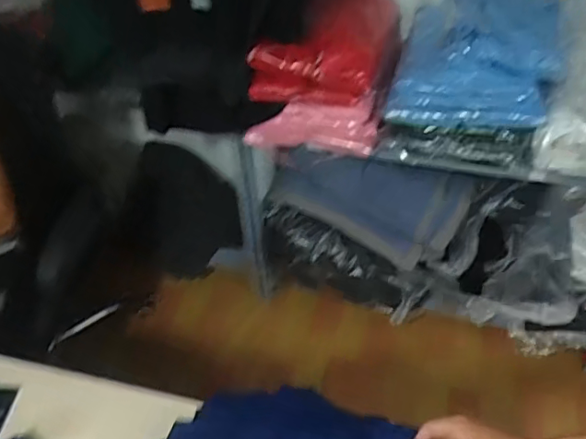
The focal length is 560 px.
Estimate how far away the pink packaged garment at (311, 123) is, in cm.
128.9
